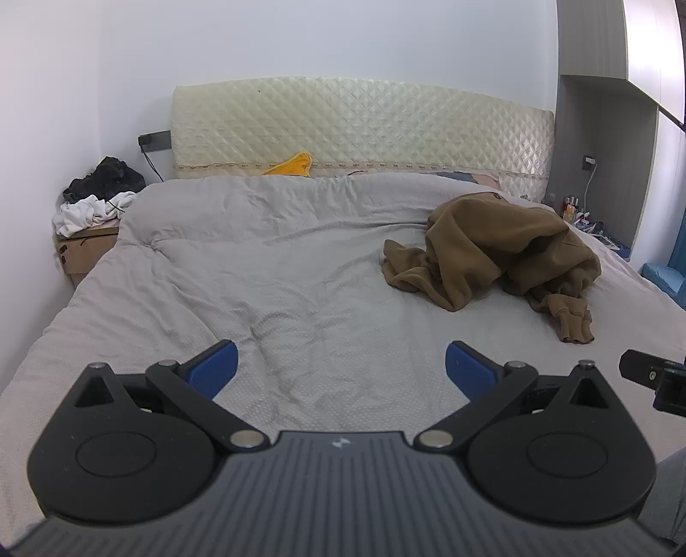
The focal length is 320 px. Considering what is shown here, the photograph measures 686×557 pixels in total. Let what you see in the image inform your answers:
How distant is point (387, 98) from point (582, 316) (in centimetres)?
106.7

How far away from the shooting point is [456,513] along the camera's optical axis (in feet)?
0.131

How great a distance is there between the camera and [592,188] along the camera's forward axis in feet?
4.535

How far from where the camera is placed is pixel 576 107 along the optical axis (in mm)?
1201

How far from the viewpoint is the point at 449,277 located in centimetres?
62.1

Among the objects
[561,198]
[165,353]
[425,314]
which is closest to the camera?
[165,353]

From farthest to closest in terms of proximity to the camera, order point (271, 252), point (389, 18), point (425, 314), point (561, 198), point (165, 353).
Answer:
point (561, 198) → point (389, 18) → point (271, 252) → point (425, 314) → point (165, 353)

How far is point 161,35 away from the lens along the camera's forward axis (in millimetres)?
982

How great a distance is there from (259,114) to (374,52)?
558 millimetres

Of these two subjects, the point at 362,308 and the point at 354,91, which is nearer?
the point at 362,308

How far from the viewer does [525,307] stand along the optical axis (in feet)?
2.043

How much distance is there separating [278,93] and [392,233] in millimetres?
751

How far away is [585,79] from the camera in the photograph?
1018 mm

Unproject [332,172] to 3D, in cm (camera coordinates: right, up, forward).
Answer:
(-5.7, 40.6, 125.9)

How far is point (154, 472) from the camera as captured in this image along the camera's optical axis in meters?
0.044

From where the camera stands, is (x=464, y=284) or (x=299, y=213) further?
(x=299, y=213)

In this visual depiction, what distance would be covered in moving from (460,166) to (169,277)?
3.971 ft

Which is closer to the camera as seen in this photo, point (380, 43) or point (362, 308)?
point (362, 308)

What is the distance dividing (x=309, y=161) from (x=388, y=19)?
2.474 ft

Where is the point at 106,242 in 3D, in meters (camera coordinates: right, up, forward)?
(-0.916, 0.115, 0.970)

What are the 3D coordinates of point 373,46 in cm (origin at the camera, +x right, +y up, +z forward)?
(11.7, 96.4, 111.6)

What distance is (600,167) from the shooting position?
1.297 meters

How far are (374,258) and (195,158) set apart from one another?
0.930 meters
